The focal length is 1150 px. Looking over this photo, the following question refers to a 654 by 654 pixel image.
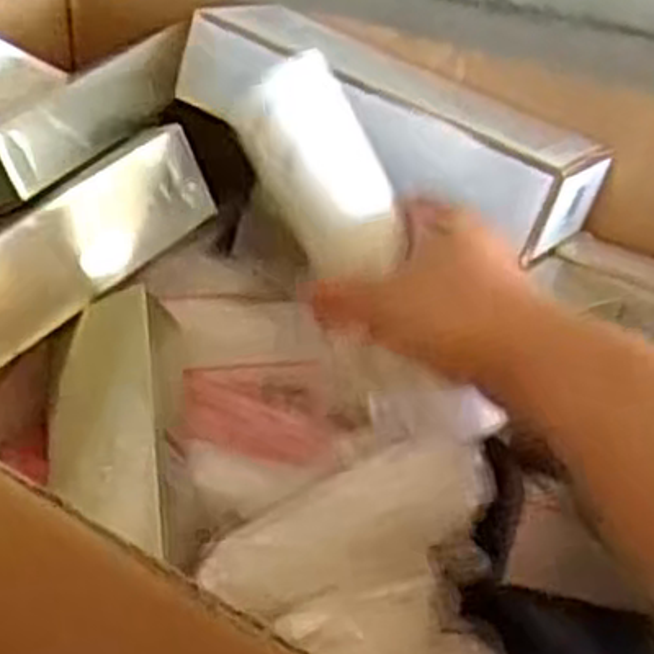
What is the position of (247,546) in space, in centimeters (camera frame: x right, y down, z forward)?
(-3.1, 8.6, 44.5)

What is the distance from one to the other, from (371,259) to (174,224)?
17.6cm

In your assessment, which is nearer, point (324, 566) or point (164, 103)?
point (324, 566)

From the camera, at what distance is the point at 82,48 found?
2.427ft

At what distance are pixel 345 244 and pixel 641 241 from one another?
0.623 ft

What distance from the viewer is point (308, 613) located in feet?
1.397

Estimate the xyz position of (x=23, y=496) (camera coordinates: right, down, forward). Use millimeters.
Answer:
(-94, 52, 350)

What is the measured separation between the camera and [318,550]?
1.434 ft

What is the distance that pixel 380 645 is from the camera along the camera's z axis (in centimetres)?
42.9

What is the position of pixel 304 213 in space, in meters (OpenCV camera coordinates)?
(-0.010, -0.047, 0.488)

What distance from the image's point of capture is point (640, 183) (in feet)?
1.930

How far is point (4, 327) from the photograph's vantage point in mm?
551

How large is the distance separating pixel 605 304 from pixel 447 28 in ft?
1.129

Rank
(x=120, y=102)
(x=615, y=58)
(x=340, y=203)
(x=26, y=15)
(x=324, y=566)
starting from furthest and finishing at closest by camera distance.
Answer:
(x=615, y=58), (x=26, y=15), (x=120, y=102), (x=340, y=203), (x=324, y=566)

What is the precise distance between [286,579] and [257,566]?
1.3 cm

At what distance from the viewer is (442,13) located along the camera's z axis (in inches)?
32.54

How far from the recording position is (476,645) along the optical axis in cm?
48.4

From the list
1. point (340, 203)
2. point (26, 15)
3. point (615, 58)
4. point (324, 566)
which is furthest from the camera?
point (615, 58)

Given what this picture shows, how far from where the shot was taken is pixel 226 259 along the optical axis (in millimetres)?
638

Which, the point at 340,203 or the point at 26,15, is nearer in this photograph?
the point at 340,203

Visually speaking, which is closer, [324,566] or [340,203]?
[324,566]

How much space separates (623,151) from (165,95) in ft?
0.781

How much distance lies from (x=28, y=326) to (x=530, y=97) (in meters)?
0.278
